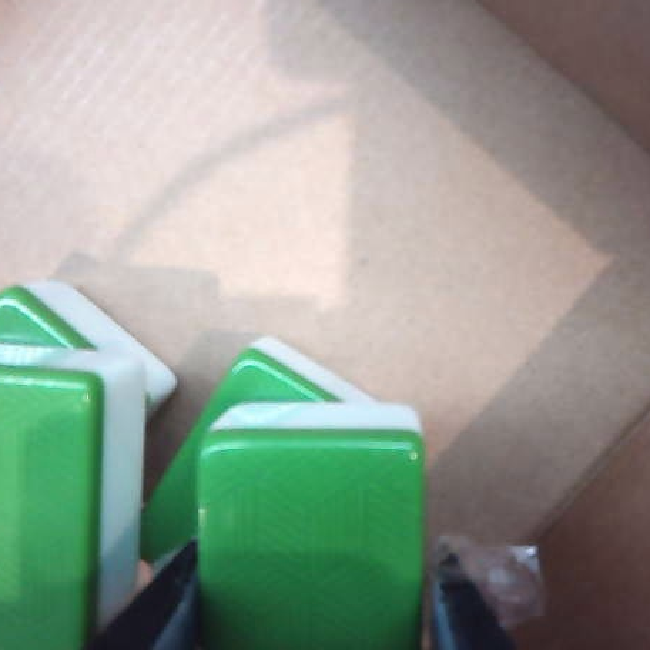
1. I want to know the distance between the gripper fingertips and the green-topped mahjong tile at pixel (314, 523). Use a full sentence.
The green-topped mahjong tile at pixel (314, 523) is located 11 mm from the end effector's fingertips.
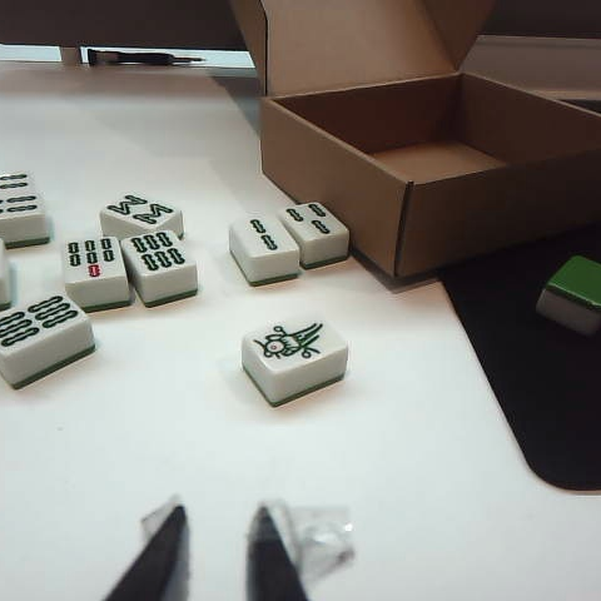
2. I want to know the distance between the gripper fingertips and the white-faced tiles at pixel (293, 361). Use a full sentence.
The white-faced tiles at pixel (293, 361) is located 167 mm from the end effector's fingertips.
